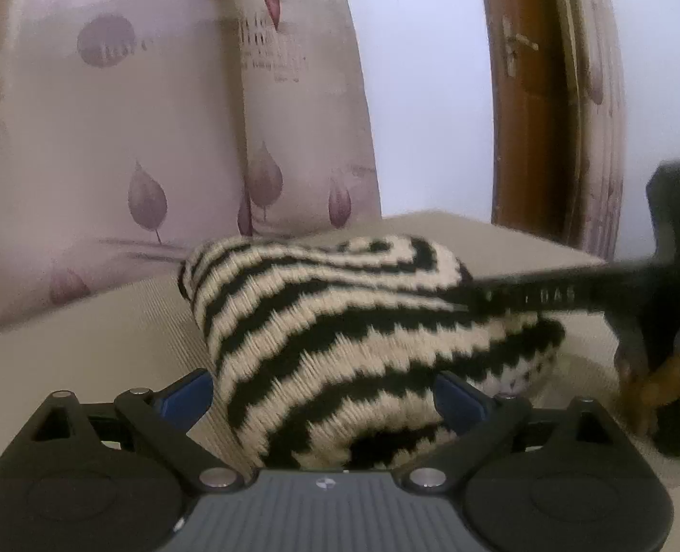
Let me know the depth of the brown wooden door seen at [535, 111]. Measure in centimeters. Answer in a sentence. -> The estimated depth of the brown wooden door seen at [535, 111] from the camera is 81.8 centimetres.
20 centimetres: is point [157, 150] farther than that from the camera? Write 1 for yes and 0 for no. -> 1
i need the depth for the white wall seen at [424, 88]
Measure in centimeters. Answer in a sentence. -> Measured from the camera, the white wall seen at [424, 88] is 61.5 centimetres away.
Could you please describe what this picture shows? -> It shows a gripper with blue pads in front of a striped, knitted-looking fabric item on a beige surface, with a patterned curtain, a pale wall and a wooden door in the background and another dark device at the right.
checking depth order, the point seen at [65, 343] or point [440, 30] nearer the camera? Answer in a sentence. -> Between point [440, 30] and the point seen at [65, 343], the nearer to the camera turns out to be the point seen at [65, 343].
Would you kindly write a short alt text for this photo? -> A black and cream striped knitted item rests on a beige surface between a robot gripper's jaws, with a curtain and a door behind.
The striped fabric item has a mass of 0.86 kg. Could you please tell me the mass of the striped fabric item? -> The striped fabric item has a mass of 0.86 kg.
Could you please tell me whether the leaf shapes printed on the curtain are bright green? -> They are actually a purplish colour rather than bright green.
